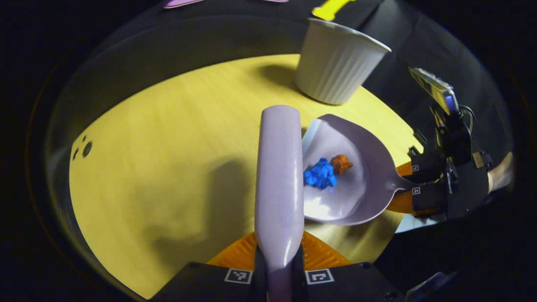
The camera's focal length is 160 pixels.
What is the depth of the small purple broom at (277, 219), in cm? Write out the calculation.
Actual size ≈ 3.4 cm
Edges: (254, 219), (304, 219)
Size in the image = 304 - 254 = 50 px
Depth = focal length * actual size / size in the image = 160 * 3.4 / 50 = 10.9 cm
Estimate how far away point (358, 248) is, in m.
0.179
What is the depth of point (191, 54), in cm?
25.5
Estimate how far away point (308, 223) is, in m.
0.195
